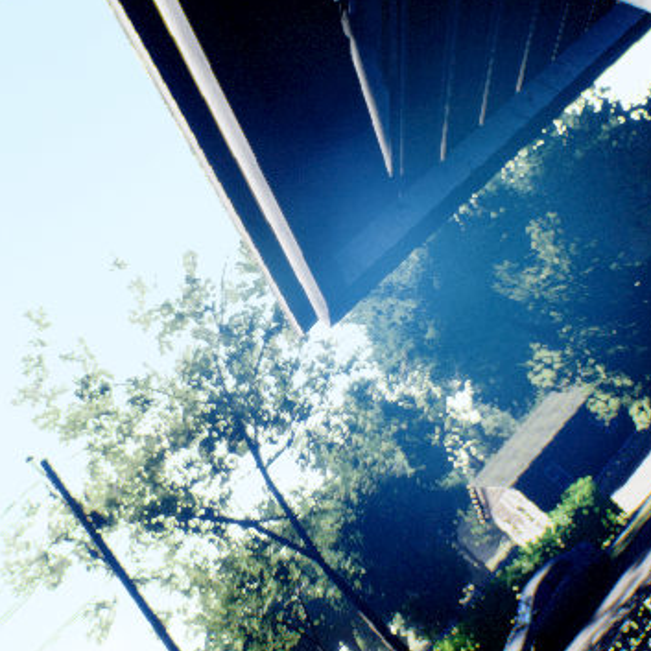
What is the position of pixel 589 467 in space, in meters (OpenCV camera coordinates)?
(16.88, 9.00, 39.50)

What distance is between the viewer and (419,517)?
6637 cm

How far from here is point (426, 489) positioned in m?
65.9

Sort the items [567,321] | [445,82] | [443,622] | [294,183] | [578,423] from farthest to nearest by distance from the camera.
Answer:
[443,622] → [578,423] → [567,321] → [445,82] → [294,183]

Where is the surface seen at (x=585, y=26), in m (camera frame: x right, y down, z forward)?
(1.13, -1.32, 2.60)

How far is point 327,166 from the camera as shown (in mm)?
2012

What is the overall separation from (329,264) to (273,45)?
2.36 feet

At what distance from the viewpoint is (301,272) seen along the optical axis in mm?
2062

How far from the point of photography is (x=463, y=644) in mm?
23693

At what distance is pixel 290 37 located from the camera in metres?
1.72

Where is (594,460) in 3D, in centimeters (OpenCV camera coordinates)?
(1732, 857, 3969)

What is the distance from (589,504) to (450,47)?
2809 cm

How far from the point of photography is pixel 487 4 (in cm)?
191

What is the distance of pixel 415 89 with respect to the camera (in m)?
1.91

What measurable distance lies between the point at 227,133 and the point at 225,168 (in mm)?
114

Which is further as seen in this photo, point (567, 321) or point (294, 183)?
point (567, 321)

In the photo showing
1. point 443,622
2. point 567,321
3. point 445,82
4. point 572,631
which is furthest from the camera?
point 443,622

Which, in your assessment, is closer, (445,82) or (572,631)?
(445,82)

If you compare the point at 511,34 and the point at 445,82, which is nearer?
the point at 445,82

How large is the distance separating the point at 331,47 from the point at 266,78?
26 centimetres

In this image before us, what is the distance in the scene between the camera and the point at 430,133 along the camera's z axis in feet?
7.12

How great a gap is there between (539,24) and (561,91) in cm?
33

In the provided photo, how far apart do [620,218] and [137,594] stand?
68454mm
